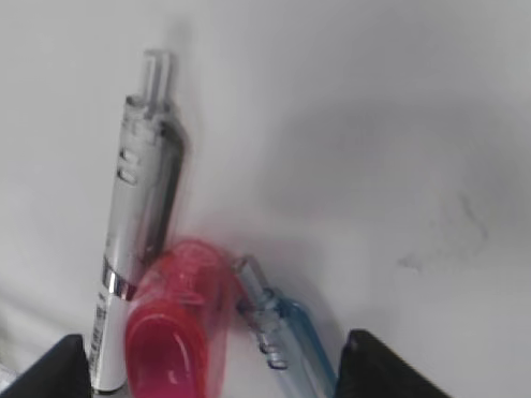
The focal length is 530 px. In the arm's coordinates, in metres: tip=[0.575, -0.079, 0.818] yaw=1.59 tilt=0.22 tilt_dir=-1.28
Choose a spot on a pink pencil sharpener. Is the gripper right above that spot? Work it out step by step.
Pink pencil sharpener: pixel (176, 341)
Where the gripper would land: (210, 347)
Offset right in the picture ~ -0.006 m
Offset up in the picture ~ 0.006 m
Picture right, in the arm's axes = (cos(yaw), sin(yaw)) = (cos(1.59), sin(1.59)) = (-0.019, 1.000)
Picture up, in the arm's axes = (-sin(yaw), cos(yaw)) = (-1.000, -0.019)
Move = offset right * picture right + offset up * picture up = -0.006 * (-0.019, 1.000) + 0.006 * (-1.000, -0.019) = (-0.006, -0.006) m
New position = tip + move = (0.575, -0.079) + (-0.006, -0.006) = (0.569, -0.085) m
Length of the move = sqrt((-0.006)**2 + (-0.006)**2) = 0.008 m
Lined up (within 0.02 m)? 0.008 < 0.02, so yes
